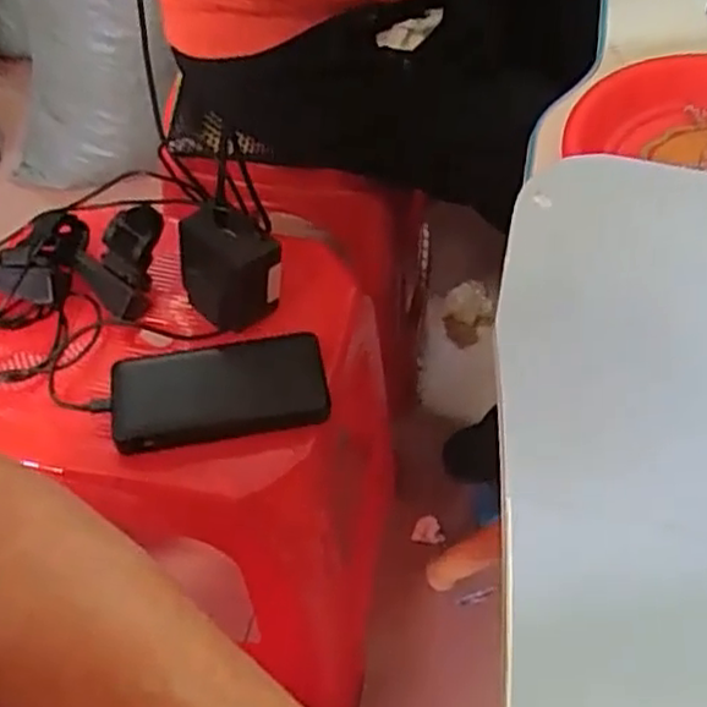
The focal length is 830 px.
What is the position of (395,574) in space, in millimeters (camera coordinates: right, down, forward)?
(54, 275, 1055)

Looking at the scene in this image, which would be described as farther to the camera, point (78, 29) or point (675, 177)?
point (78, 29)

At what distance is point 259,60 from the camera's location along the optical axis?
2.317ft

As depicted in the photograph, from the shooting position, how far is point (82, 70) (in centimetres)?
126.5

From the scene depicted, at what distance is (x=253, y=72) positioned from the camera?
72.8 centimetres

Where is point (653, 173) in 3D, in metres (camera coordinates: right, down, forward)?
(0.154, -0.093, 0.414)

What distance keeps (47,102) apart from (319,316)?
88.3 cm

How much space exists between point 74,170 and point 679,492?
1328mm

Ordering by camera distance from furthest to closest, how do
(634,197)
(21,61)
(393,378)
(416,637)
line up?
(21,61) > (393,378) > (416,637) > (634,197)

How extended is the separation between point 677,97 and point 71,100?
106.8 centimetres

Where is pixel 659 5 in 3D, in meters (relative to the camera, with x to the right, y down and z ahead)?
(0.241, -0.274, 0.625)

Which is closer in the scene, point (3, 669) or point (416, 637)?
point (3, 669)

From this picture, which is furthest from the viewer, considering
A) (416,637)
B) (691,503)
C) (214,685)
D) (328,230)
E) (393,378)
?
(393,378)

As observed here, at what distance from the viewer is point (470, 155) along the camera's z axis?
0.74 m

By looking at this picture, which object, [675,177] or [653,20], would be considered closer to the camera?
[675,177]

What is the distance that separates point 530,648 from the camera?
0.30 m

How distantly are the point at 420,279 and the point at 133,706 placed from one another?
94.1 centimetres

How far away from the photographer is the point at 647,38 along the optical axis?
612 millimetres

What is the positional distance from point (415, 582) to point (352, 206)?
476 millimetres

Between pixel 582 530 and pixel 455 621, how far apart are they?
0.75 m

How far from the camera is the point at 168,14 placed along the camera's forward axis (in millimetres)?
764

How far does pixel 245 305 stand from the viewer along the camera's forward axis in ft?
2.19

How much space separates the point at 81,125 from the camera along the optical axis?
1.36 metres
